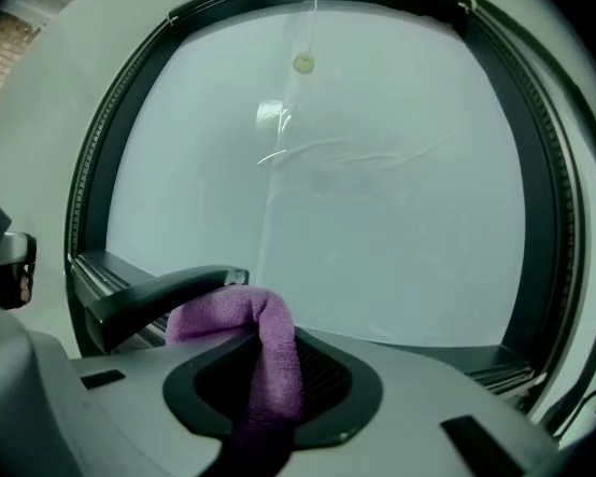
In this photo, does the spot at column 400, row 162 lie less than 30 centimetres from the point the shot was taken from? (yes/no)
Yes.

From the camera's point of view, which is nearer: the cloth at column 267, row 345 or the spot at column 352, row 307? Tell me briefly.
Pretty sure it's the cloth at column 267, row 345.

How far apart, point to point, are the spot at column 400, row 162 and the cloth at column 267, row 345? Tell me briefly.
Looks like 21.5 centimetres.

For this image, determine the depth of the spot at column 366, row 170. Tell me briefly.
16.6 centimetres or so.

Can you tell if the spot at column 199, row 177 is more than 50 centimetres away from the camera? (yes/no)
No.

